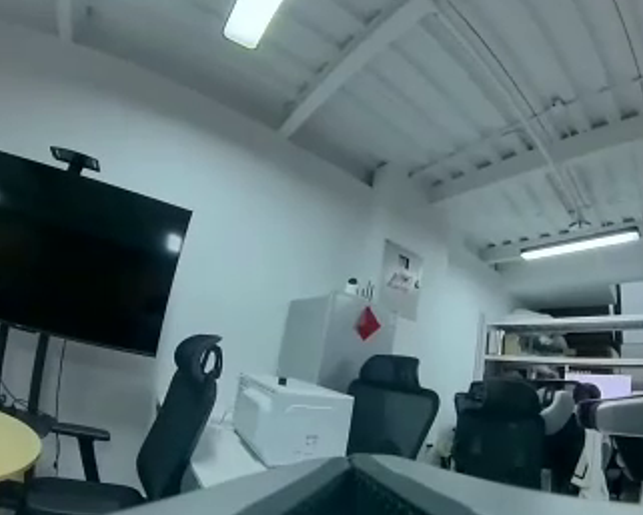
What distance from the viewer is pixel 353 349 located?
1.98 metres

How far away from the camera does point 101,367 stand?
1.68 meters

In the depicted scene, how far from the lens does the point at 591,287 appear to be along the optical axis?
12.837 ft

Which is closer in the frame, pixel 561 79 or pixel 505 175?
pixel 561 79

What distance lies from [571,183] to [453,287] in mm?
1996

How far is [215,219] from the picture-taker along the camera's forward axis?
7.848ft

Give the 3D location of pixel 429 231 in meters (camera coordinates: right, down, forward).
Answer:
(1.297, -0.338, 3.520)

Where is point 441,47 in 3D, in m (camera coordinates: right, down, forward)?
(0.847, -1.606, 1.969)

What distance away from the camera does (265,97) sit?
109.72 inches

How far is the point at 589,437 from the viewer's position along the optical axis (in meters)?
1.25

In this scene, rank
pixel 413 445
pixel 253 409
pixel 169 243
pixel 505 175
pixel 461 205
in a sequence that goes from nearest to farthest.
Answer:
1. pixel 253 409
2. pixel 413 445
3. pixel 169 243
4. pixel 505 175
5. pixel 461 205

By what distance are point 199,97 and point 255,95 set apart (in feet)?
1.74

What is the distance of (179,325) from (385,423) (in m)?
1.57

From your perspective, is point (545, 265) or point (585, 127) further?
point (545, 265)

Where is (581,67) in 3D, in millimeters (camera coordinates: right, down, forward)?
(1876, -1526, 1643)

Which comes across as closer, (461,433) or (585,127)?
(461,433)

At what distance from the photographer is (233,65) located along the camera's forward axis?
245.6 cm

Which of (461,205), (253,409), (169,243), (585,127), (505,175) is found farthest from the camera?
(461,205)

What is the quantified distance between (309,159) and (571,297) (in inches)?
200.70

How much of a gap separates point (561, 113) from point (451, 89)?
3.295ft

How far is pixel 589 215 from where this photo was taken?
3.15 meters

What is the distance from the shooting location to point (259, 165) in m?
2.72

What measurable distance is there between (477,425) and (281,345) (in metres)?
1.63
